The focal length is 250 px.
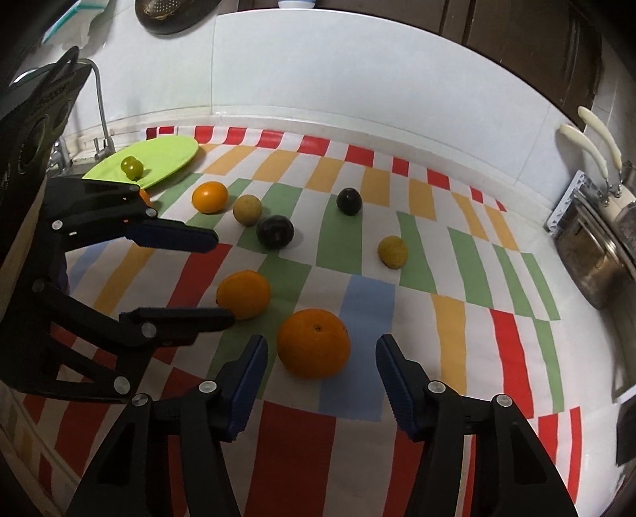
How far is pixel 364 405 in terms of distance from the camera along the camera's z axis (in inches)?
5.10

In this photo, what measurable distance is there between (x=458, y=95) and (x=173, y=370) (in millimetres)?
478

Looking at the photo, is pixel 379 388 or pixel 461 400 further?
pixel 379 388

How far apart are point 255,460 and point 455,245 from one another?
0.894 feet

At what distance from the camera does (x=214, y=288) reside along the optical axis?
0.550 ft

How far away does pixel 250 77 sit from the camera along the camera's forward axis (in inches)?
11.61

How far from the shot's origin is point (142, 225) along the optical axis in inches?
4.29

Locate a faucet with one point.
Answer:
(101, 115)

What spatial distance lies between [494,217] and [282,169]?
332 millimetres

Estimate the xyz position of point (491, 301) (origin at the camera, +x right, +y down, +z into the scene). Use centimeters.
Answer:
(16.8, 2.8, 20.0)

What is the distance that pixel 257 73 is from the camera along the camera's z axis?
290mm

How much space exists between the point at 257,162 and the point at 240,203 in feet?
0.453

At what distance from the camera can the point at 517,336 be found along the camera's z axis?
0.175 meters

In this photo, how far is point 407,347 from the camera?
0.159 meters

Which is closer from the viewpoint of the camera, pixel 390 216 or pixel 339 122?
pixel 390 216

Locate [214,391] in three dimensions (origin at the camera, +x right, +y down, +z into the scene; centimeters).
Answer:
(-3.6, 3.9, 7.0)

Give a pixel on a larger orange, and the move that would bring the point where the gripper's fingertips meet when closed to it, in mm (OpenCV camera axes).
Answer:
[314, 344], offset (-5, -1, -10)

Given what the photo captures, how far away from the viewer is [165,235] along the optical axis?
0.395 feet

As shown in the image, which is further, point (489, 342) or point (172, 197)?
point (172, 197)
